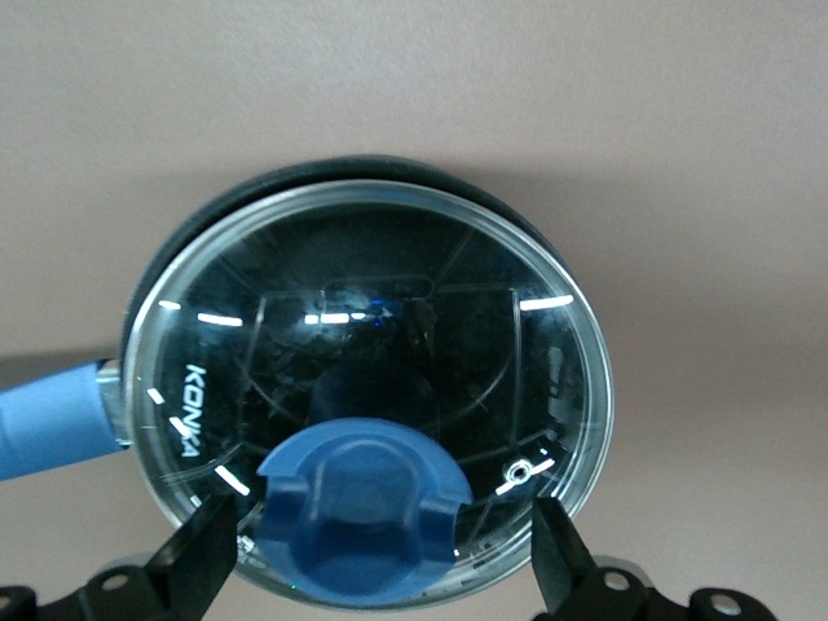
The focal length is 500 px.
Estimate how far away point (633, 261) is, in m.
0.25
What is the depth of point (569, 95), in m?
0.22
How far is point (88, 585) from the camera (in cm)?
10.3
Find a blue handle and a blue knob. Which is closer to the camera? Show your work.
Blue handle: pixel (51, 419), depth ≈ 17.9 cm
Blue knob: pixel (364, 511), depth ≈ 14.0 cm
Comparison: 14.0 < 17.9
Closer: blue knob
